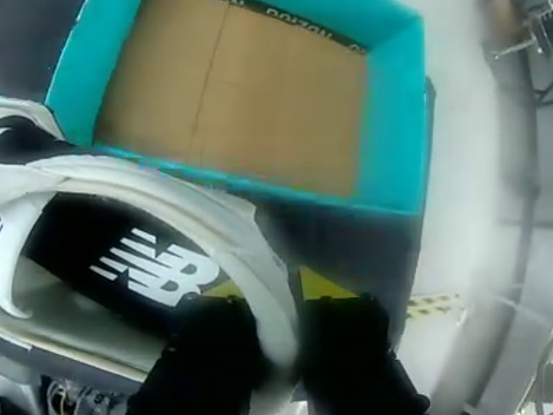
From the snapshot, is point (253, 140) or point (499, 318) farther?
point (499, 318)

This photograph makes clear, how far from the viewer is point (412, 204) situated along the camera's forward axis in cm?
32.5

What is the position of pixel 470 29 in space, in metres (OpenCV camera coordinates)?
(1.552, -1.332, 1.599)

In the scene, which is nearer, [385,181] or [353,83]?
[385,181]

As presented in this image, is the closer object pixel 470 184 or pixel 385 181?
pixel 385 181

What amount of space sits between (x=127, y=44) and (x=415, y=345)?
6.645 ft

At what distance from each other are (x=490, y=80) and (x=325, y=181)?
2.238 meters

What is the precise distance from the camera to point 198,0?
34.9 centimetres

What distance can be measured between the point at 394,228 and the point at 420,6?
70.93 inches

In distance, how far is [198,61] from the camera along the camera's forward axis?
0.363 metres

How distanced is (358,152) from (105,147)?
37.5 cm

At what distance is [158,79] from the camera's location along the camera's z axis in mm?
348

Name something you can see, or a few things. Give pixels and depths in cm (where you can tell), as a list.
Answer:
- teal shoebox [397, 137]: 36.2 cm
- sneaker [87, 227]

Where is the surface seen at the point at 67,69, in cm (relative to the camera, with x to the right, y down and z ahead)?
(-20.0, -11.9, 19.9)

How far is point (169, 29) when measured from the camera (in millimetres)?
343

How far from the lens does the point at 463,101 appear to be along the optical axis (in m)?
1.572

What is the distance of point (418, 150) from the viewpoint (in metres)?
0.322

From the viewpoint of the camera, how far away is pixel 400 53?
0.358 m
